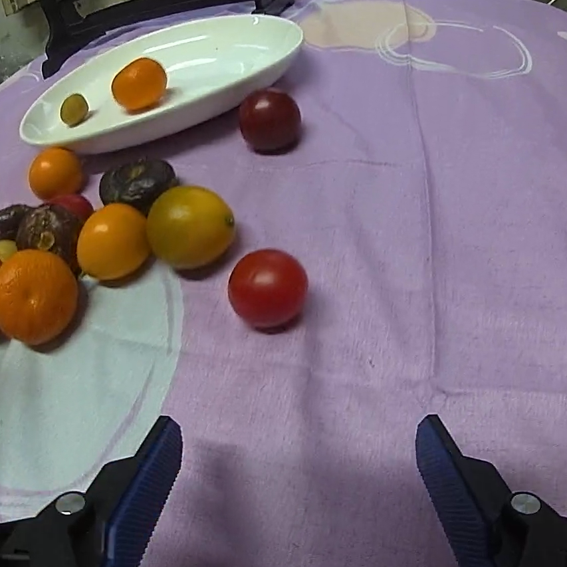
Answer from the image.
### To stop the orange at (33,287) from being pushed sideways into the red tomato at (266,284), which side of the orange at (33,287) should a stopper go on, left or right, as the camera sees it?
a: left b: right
b

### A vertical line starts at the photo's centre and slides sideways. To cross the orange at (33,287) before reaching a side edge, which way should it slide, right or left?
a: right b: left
b

